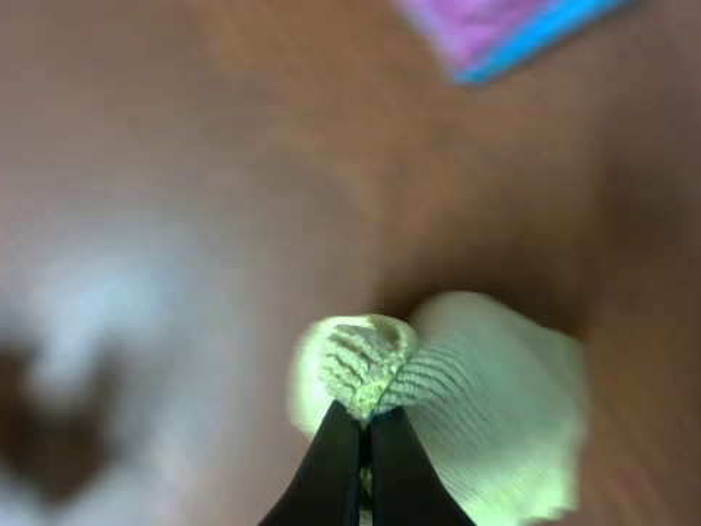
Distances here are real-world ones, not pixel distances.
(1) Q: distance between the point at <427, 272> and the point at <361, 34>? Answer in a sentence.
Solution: Measured in 3D, the distance from the point at <427, 272> to the point at <361, 34> is 14.8cm.
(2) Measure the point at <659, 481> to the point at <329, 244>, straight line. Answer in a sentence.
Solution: Between the point at <659, 481> and the point at <329, 244>, the distance is 25.4cm.
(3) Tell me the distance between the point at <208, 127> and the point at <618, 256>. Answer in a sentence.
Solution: The straight-line distance between the point at <208, 127> and the point at <618, 256> is 26.2cm.
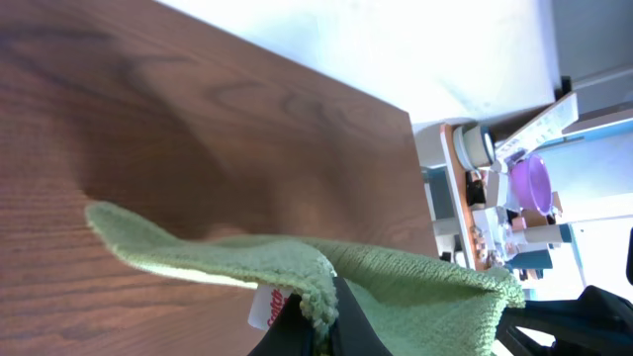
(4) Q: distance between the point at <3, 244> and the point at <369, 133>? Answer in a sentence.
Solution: Measured in 3D, the distance from the point at <3, 244> to the point at <369, 133> is 62.9cm.
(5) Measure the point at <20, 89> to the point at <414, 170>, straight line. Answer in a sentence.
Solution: Between the point at <20, 89> and the point at <414, 170>, the distance is 83.3cm.
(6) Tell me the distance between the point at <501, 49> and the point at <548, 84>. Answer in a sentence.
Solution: The straight-line distance between the point at <501, 49> and the point at <548, 84> is 42.1cm.
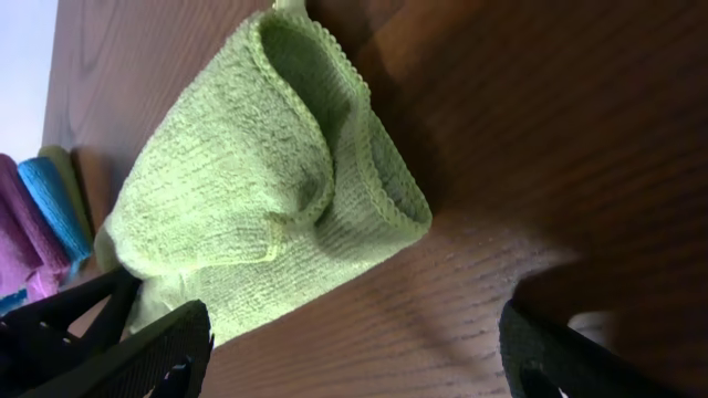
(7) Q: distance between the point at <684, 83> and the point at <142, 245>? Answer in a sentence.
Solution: Measured in 3D, the distance from the point at <684, 83> to the point at <142, 245> is 23.6cm.
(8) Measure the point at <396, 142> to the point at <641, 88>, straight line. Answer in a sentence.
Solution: Between the point at <396, 142> and the point at <641, 88>, the distance is 6.1cm.
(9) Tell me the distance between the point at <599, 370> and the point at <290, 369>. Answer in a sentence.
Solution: The straight-line distance between the point at <599, 370> and the point at <290, 369> is 14.2cm.
